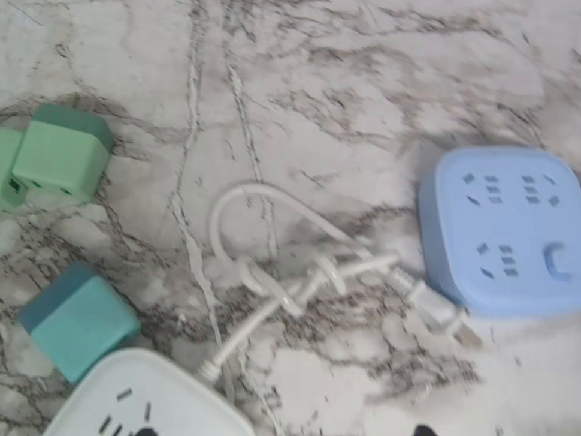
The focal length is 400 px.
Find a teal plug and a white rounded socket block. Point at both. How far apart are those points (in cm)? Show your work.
Teal plug: pixel (79, 319), depth ≈ 19.9 cm
White rounded socket block: pixel (136, 391), depth ≈ 18.5 cm
Offset across the image ≈ 4.3 cm
Depth offset = 19.9 − 18.5 = 1.4 cm
Total distance = √(offset across the image² + depth offset²) = √(4.3² + 1.4²) = 4.5 cm
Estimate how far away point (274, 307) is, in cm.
22.2
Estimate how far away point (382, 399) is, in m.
0.224
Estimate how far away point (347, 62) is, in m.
0.290
